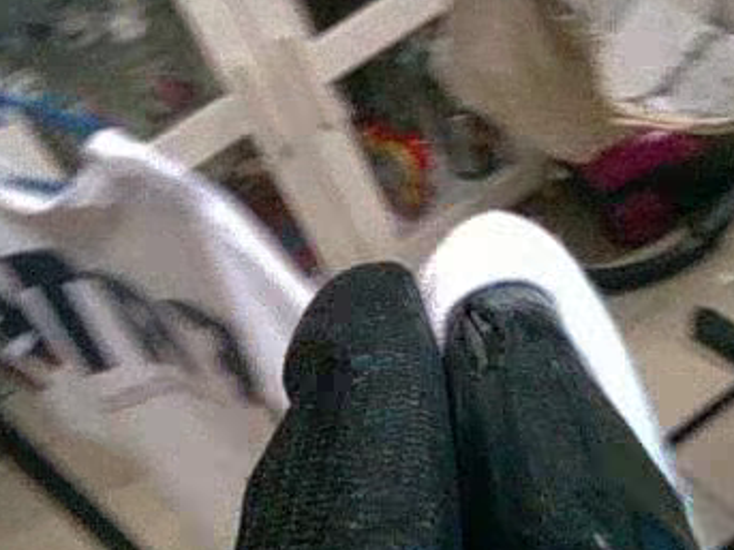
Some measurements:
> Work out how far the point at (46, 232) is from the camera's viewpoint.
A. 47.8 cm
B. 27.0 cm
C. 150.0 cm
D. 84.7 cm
A
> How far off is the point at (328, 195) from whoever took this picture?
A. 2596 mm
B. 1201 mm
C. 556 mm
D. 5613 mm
B
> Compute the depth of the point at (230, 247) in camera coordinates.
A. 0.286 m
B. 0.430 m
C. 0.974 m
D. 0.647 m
B
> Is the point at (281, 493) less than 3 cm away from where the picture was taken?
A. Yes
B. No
B
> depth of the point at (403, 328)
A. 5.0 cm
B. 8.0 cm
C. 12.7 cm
B
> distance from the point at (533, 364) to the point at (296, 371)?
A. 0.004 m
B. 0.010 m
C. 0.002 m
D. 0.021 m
D
